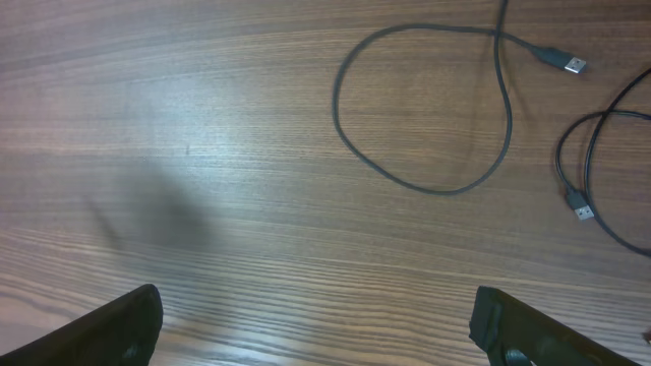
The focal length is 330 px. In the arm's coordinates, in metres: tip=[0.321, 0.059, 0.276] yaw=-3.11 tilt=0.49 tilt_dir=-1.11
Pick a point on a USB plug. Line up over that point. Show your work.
USB plug: at (575, 198)
Spot straight below the gripper: (378, 216)
Offset right in the picture ≈ 0.196 m
Offset up in the picture ≈ 0.023 m
Picture right, in the arm's axes = (cos(yaw), sin(yaw)) = (cos(-3.11), sin(-3.11)) = (-1.000, -0.032)
Picture up, in the arm's axes = (-sin(yaw), cos(yaw)) = (0.032, -1.000)
Move = offset right × picture right + offset up × picture up = 0.196 × (-1.000, -0.032) + 0.023 × (0.032, -1.000) = (-0.195, -0.029) m
New position = tip + move = (0.321, 0.059) + (-0.195, -0.029) = (0.126, 0.030) m
Distance to move = √((-0.195)² + (-0.029)²) = 0.197 m
Lined up before moving (within 0.02 m)? 0.197 ≥ 0.02, so no
